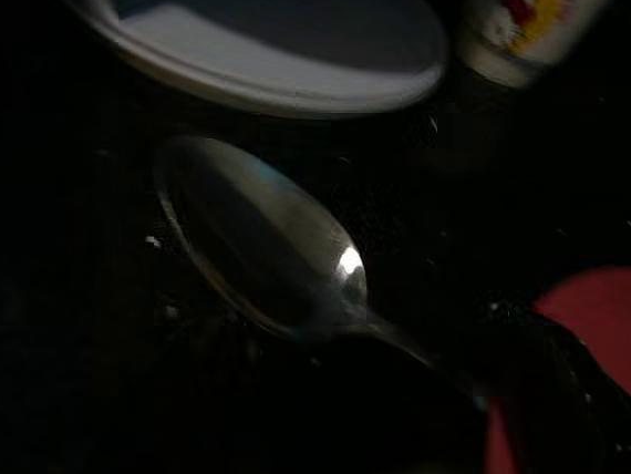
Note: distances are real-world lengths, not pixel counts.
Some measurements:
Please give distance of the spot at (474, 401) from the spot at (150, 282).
The distance is about 100 mm.
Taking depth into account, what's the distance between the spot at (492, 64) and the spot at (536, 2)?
approx 46 mm
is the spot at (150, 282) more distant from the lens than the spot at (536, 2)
No.
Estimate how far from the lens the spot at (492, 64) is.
Roughly 301 mm from the viewpoint.
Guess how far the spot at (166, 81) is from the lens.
I'd estimate 209 mm.
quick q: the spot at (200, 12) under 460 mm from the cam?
Yes.
